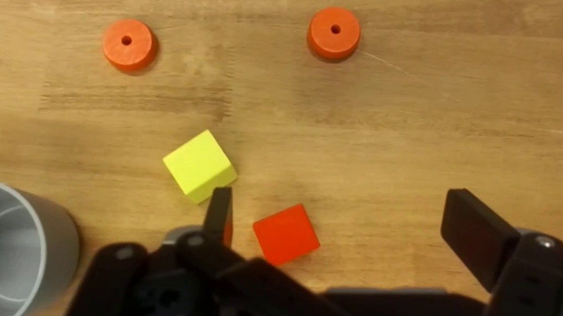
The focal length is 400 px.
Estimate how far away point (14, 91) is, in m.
0.283
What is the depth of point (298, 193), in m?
0.271
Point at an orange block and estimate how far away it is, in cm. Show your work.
Position in the image: (286, 237)
Opposite edges: (261, 246), (311, 225)
Apparent size = sqrt((311 - 261)**2 + (246 - 225)**2) = 54 px
Physical size ~ 3.2 cm
Depth = focal length * physical size / apparent size = 400 * 3.2 / 54 = 23.7 cm
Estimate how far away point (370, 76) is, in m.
0.285
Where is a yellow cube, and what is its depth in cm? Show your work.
Position in the image: (198, 164)
Opposite edges: (177, 183), (223, 152)
Apparent size = sqrt((223 - 177)**2 + (183 - 152)**2) = 55 px
Physical size ~ 3.4 cm
Depth = focal length * physical size / apparent size = 400 * 3.4 / 55 = 24.7 cm
